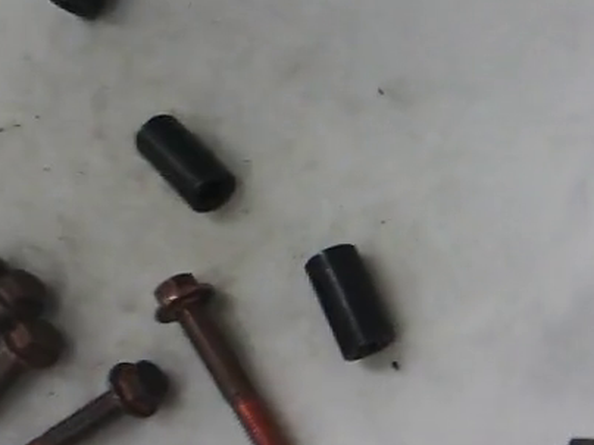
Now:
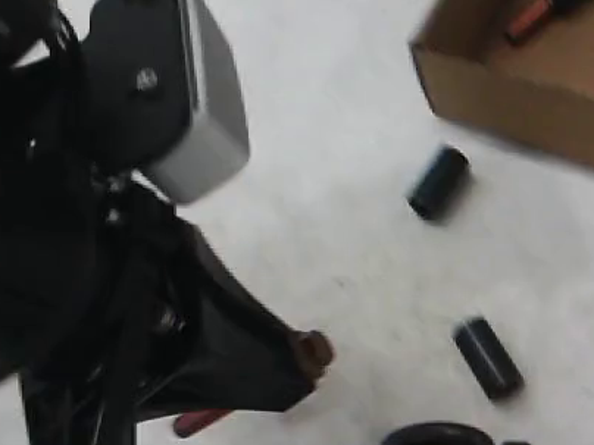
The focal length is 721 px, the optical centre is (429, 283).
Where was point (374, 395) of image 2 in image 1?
[75, 250]
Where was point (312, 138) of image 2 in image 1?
out of view
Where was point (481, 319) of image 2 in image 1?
[160, 116]
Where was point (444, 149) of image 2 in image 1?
out of view
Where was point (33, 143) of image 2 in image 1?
out of view
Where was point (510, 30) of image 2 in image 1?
out of view
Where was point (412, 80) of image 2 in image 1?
out of view
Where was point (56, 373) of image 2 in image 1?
moved
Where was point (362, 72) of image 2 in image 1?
out of view
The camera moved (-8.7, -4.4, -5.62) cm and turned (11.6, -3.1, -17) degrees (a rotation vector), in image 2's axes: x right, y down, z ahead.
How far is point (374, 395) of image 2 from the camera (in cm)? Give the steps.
In image 1: (75, 250)
Lens distortion: small
With the camera's turn undone = (75, 250) rotated by (-11.6, 3.1, 17) degrees = (126, 299)
Parallax in x = 126 - 374 = -248 px
Pixels from centre = 126 - 429 = -303 px
Depth = (focal length × move right - pixels from centre × move ahead) / parallax = (721 × (-8.7) - (-303) × (-5.62)) / (-248) = (-6272.7 - 1702.86) / (-248) = -7975.56 / (-248) = 32.2 cm
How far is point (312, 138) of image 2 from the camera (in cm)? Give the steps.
In image 1: out of view, so can't triangulate
Depth by eye ≈ 38.7 cm
